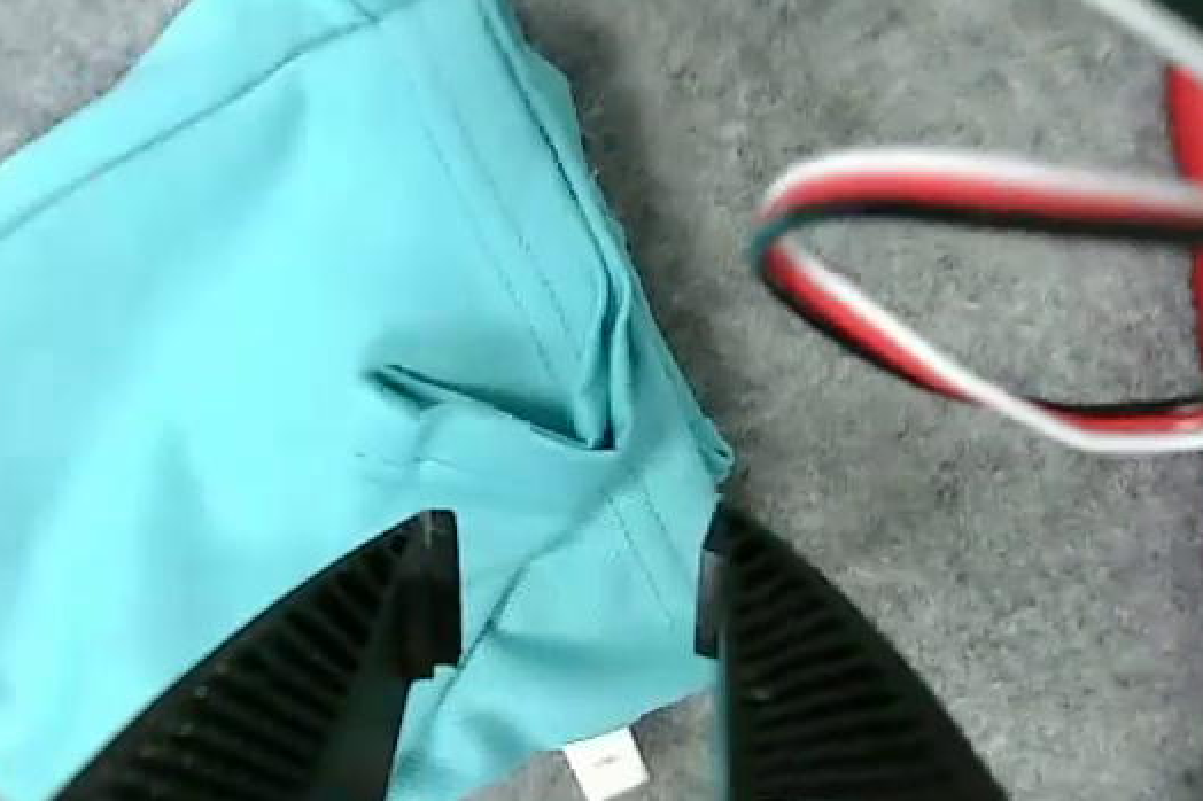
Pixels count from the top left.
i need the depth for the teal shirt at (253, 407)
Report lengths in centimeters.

21.0 cm.

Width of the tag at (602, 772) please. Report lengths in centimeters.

1.5 cm.

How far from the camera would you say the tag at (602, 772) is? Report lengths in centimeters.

22.0 cm.

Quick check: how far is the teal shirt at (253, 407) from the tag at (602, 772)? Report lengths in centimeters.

10.5 cm.

